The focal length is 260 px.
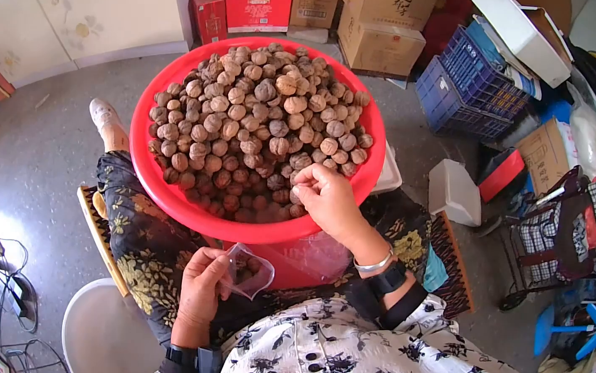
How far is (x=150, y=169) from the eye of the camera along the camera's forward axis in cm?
40.8

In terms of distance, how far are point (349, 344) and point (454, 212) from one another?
0.920 meters

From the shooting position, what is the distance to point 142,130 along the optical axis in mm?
441

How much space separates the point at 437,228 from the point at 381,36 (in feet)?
2.886

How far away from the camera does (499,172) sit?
100.4 cm

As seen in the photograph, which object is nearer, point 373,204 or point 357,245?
point 357,245

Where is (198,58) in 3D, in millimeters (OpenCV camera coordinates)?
(-239, -321, 550)

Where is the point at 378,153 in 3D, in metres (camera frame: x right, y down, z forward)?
(0.163, -0.066, 0.502)

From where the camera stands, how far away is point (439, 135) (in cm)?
116.7

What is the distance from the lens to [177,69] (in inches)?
20.23

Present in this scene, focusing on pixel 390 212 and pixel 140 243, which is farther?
pixel 390 212

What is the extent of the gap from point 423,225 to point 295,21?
4.089 feet

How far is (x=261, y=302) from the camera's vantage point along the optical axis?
440 millimetres

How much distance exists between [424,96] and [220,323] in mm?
1397

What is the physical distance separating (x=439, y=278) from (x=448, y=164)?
577 millimetres

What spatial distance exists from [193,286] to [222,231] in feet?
0.335

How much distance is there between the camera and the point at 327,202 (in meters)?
0.365

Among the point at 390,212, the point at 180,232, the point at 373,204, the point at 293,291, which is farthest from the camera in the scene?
the point at 373,204

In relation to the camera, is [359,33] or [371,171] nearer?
[371,171]

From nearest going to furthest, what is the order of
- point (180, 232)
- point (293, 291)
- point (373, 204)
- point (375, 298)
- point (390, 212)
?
point (375, 298) < point (180, 232) < point (293, 291) < point (390, 212) < point (373, 204)

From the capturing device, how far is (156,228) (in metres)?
0.429

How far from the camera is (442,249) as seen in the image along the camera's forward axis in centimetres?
65.3

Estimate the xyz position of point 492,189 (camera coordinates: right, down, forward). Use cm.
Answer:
(97.5, 0.5, 101.9)
